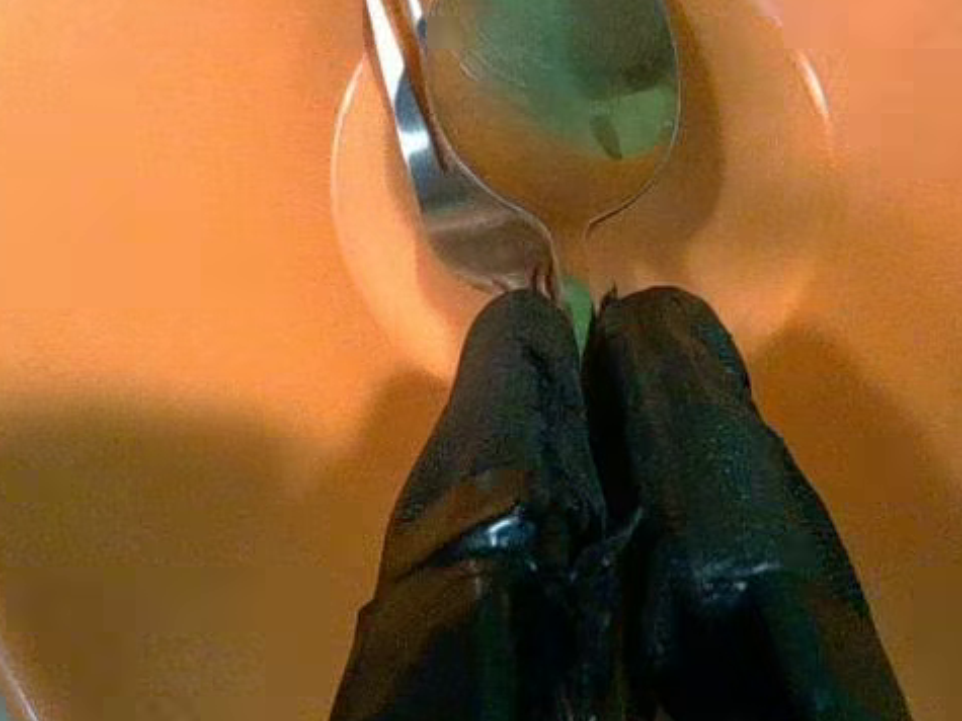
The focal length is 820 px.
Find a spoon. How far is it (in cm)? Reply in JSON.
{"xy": [549, 67], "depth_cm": 11.8}
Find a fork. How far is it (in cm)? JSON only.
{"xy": [481, 235], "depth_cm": 12.7}
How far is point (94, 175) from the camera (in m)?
0.116
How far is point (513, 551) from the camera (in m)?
0.061
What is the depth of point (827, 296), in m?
0.149
